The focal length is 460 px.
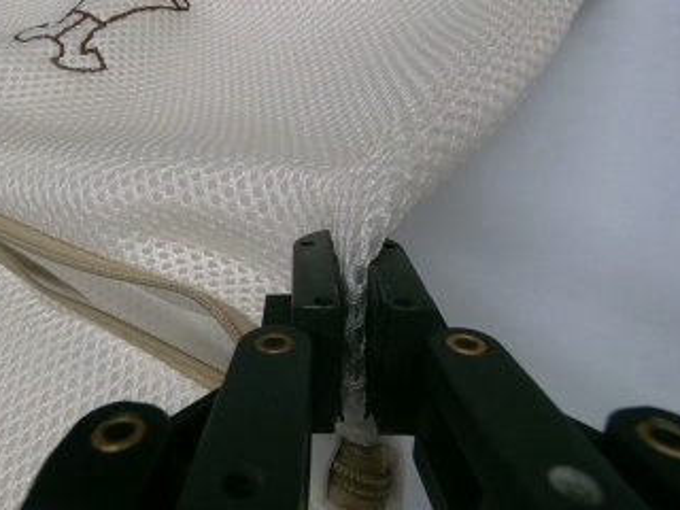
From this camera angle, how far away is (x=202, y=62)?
20.4 cm

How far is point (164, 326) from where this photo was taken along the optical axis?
0.134 meters

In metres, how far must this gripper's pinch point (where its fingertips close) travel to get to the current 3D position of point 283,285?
0.019

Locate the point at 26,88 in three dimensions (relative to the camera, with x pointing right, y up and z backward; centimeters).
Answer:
(-13.8, 7.3, -19.0)

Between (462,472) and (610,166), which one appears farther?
(610,166)

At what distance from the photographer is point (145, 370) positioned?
0.123 metres

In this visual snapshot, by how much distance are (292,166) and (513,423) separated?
0.096 m

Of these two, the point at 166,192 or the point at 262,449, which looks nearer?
the point at 262,449

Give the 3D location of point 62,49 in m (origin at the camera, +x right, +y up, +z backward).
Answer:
(-0.130, 0.096, -0.205)

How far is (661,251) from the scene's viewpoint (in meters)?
0.158

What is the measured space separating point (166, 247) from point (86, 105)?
97 mm

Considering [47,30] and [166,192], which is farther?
[47,30]

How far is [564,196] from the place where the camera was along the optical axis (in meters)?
0.169

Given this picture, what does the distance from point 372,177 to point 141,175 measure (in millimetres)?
73

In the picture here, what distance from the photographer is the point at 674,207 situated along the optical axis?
0.164m

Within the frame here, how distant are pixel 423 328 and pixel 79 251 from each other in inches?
4.73

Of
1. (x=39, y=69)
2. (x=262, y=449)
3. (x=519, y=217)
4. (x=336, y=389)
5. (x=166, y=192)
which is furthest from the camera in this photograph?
(x=39, y=69)

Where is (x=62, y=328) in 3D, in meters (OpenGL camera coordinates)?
(-0.088, -0.023, -0.138)

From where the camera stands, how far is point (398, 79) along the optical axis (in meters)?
0.184

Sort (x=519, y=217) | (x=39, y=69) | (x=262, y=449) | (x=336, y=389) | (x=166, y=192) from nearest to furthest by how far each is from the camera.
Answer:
(x=262, y=449), (x=336, y=389), (x=166, y=192), (x=519, y=217), (x=39, y=69)

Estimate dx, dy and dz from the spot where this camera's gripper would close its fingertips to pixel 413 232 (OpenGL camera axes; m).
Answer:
(0.026, 0.016, -0.054)

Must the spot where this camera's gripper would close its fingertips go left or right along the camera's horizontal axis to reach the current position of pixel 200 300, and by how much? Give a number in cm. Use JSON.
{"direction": "left", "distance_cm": 3.8}

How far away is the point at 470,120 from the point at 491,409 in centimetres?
9.8

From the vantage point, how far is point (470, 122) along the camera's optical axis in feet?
0.445

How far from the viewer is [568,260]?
159mm

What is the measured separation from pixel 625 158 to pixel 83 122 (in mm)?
209

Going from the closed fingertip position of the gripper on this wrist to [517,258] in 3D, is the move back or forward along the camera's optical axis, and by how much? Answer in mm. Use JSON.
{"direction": "forward", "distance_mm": 48}
